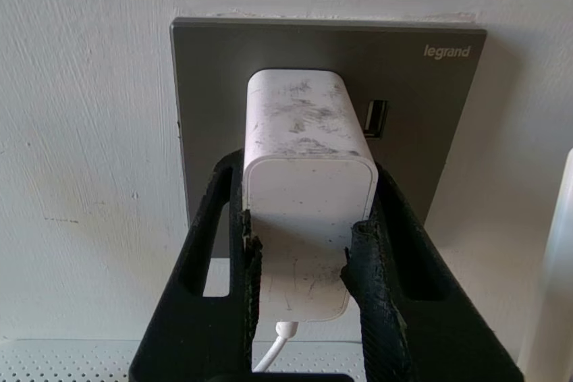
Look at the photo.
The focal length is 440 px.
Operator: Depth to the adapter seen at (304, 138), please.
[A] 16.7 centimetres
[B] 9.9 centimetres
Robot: B
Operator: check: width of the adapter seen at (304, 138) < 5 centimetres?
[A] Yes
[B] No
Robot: A
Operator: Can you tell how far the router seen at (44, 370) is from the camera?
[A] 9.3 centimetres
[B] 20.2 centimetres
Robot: B
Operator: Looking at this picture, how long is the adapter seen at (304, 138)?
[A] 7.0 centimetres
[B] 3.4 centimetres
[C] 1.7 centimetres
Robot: A
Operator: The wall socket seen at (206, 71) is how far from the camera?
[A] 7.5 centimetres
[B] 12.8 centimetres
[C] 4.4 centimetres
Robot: B
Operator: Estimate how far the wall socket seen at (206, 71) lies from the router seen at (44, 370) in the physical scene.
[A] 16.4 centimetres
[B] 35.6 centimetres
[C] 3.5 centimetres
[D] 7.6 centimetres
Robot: A
